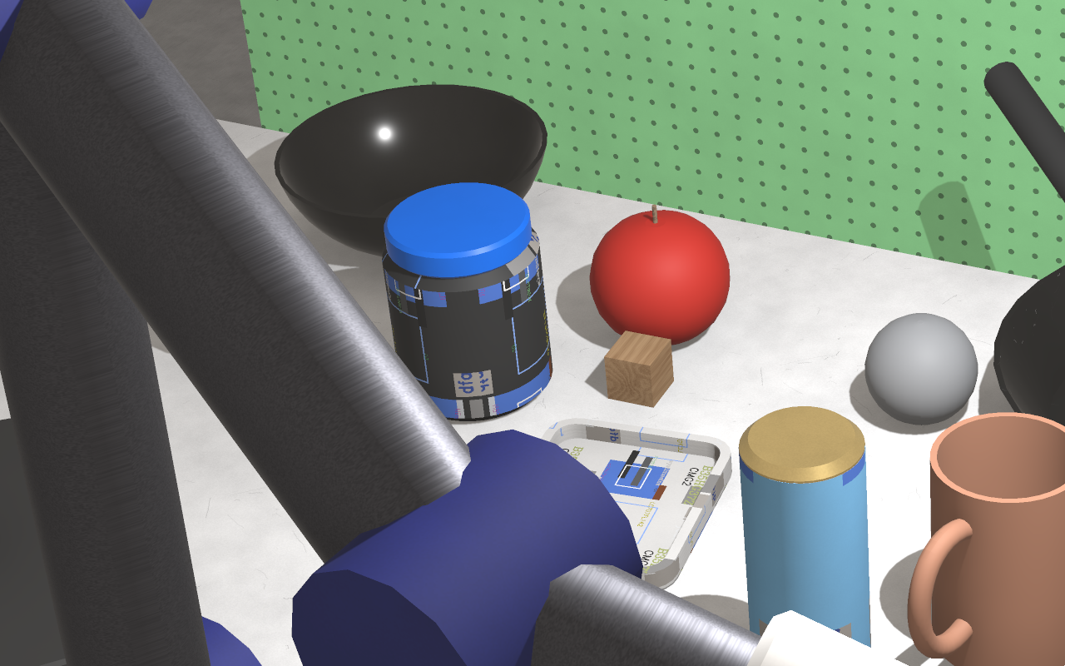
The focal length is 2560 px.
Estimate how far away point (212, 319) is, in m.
0.65
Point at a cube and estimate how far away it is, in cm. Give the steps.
Position in the image: (639, 369)
Edge pixels: (632, 403), (645, 334)
Span in pixels = sqrt((645 - 632)**2 + (403 - 334)**2) = 70 px
True span ~ 3.7 cm
Depth = focal length * true span / span in pixels = 2560 * 3.7 / 70 = 135.3 cm
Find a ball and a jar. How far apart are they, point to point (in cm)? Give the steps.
Ball: pixel (921, 369), depth ~ 127.0 cm
Jar: pixel (468, 299), depth ~ 130.0 cm
Difference in the image plane ~ 22.8 cm
Depth difference = 130.0 - 127.0 = 3.0 cm
Straight-line distance = sqrt(difference in the image plane**2 + depth difference**2) = sqrt(22.8**2 + 3.0**2) = 23.0 cm
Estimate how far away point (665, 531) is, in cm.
124.7
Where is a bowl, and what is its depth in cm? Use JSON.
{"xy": [404, 154], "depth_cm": 156.3}
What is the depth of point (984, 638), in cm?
112.8
